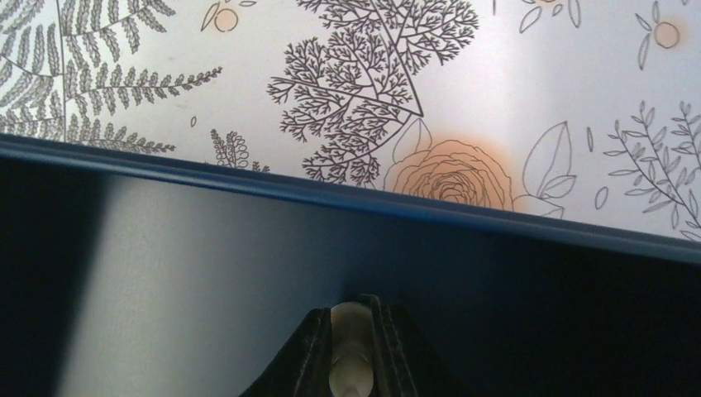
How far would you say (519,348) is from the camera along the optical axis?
10.9 centimetres

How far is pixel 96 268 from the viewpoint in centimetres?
10.5

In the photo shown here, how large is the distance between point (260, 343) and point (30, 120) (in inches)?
3.87

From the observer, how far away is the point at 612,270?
112 millimetres

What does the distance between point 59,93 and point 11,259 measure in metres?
0.052

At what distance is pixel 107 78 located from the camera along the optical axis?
10.9 centimetres

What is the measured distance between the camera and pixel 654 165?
0.112m

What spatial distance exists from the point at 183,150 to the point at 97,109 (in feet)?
0.098

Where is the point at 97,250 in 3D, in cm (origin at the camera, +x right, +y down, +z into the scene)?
(-7.6, 1.4, 10.5)

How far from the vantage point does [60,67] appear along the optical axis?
0.108 m

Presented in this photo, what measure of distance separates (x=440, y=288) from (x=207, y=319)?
0.229 feet

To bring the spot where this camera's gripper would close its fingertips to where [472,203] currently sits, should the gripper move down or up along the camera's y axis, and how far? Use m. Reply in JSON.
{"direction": "up", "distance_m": 0.033}

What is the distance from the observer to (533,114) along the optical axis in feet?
0.365

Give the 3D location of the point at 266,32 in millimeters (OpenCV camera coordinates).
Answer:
(-27, -53, 110)

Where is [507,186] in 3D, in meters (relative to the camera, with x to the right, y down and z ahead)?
(0.049, -0.005, 0.110)

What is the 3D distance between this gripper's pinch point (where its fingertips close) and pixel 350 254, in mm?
21

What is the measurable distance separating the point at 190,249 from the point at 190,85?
0.050 m

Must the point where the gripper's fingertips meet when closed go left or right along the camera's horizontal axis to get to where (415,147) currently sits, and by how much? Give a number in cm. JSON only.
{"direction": "right", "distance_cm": 1.8}

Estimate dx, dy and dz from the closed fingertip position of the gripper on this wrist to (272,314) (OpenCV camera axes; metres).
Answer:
(-0.026, 0.000, 0.010)

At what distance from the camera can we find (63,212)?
103 millimetres

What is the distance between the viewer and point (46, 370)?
0.106 metres

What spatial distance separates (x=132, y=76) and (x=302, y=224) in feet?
0.231
